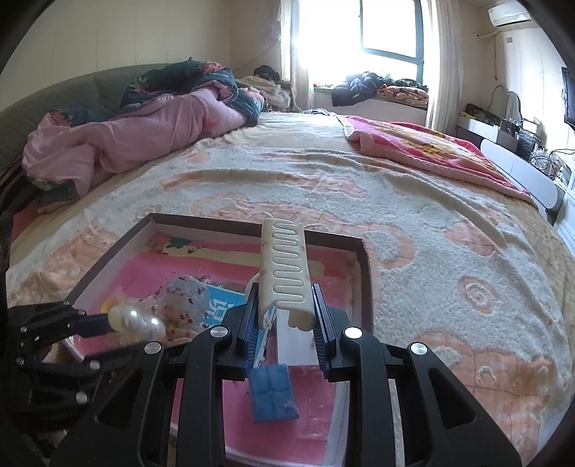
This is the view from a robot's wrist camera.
### How far is point x=242, y=74 located from point x=176, y=194? Answer in metres.
roughly 2.68 m

### What's the as-the-crow-flies distance from point x=312, y=414 to point x=334, y=71? Answer in metres.
roughly 3.17 m

### Can you tell if point x=303, y=82 is more than 1 m away from the camera? Write 1 for yes and 0 for no.
1

